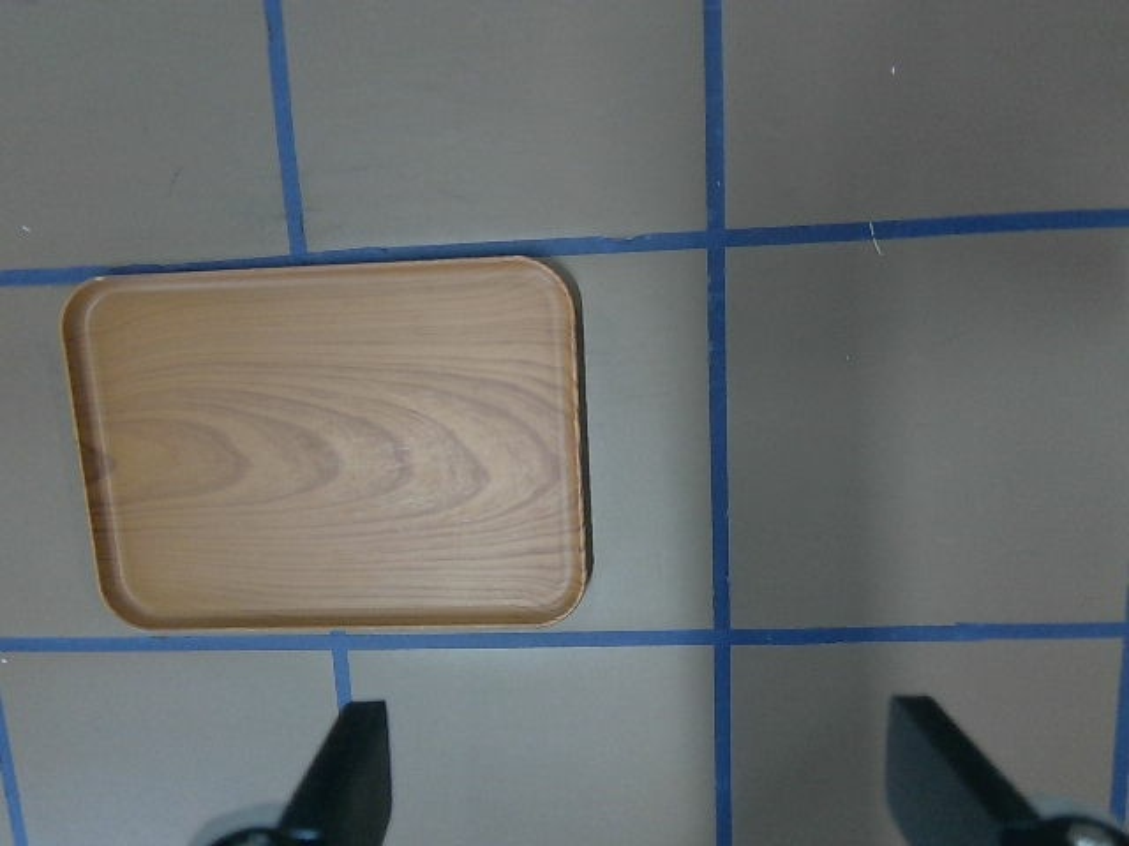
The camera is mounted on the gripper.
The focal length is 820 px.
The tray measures 31.0 cm across.
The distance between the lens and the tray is 49.6 cm.
